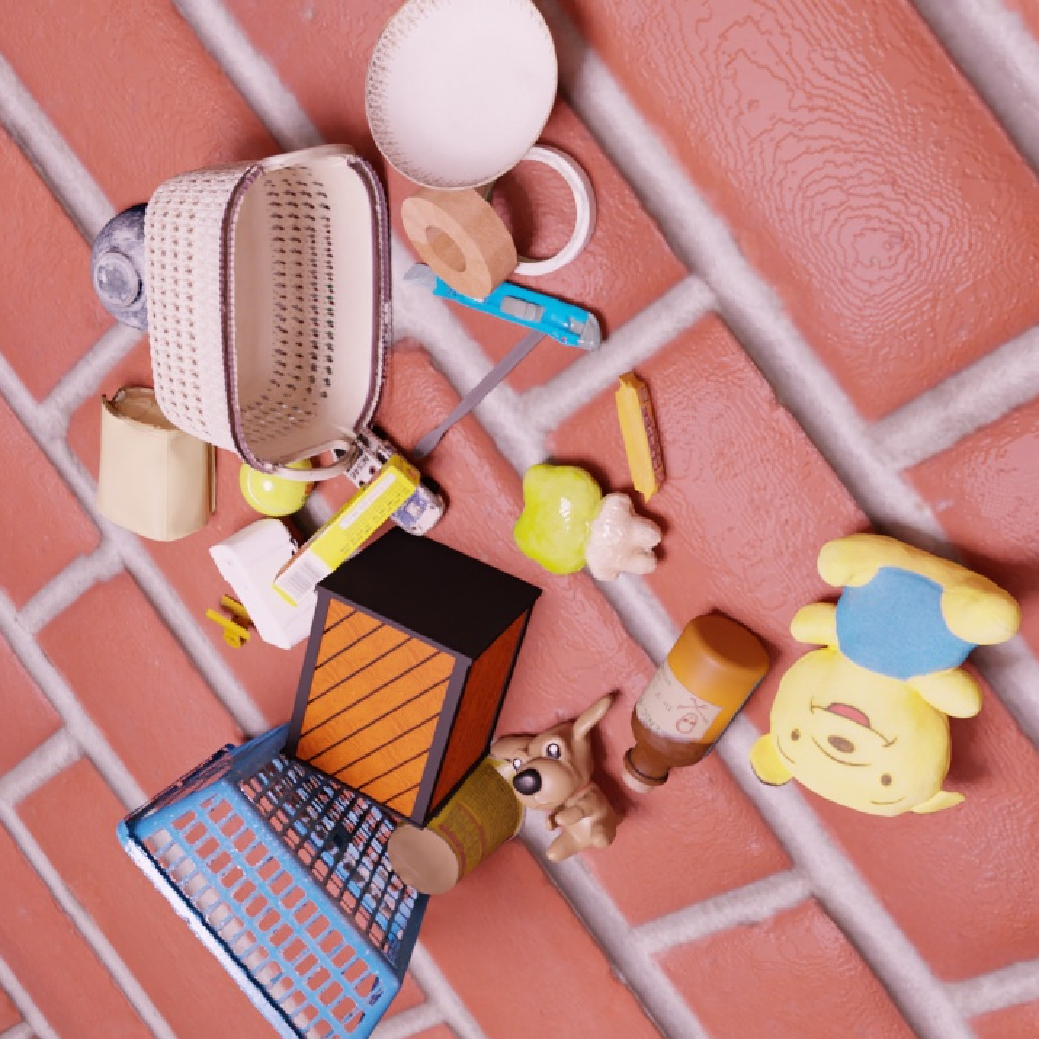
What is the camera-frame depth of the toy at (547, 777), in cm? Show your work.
Opposite edges: (554, 725), (605, 847)
Physical span parallel to the image plane ≈ 11.0 cm
Apparent span = √((605 - 554)² + (847 - 725)²) = 132 px
Focal length ≈ 1330 px
Distance = focal length × physical span / apparent span = 1330 × 11.0 / 132 = 110.8 cm
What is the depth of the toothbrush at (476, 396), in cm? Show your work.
Opposite edges: (540, 332), (412, 460)
Physical span parallel to the image plane ≈ 14.5 cm
Apparent span = √((540 - 412)² + (460 - 332)²) = 181 px
Distance = focal length × physical span / apparent span = 1330 × 14.5 / 181 = 106.5 cm
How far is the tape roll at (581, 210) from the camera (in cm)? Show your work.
Opposite edges: (547, 145), (537, 276)
Physical span parallel to the image plane ≈ 9.8 cm
Apparent span = √((547 - 537)² + (276 - 145)²) = 131 px
Distance = focal length × physical span / apparent span = 1330 × 9.8 / 131 = 99.5 cm
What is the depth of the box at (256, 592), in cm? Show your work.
Opposite edges: (241, 529), (306, 638)
Physical span parallel to the image plane ≈ 11.3 cm
Apparent span = √((306 - 241)² + (638 - 529)²) = 127 px
Distance = focal length × physical span / apparent span = 1330 × 11.3 / 127 = 118.3 cm
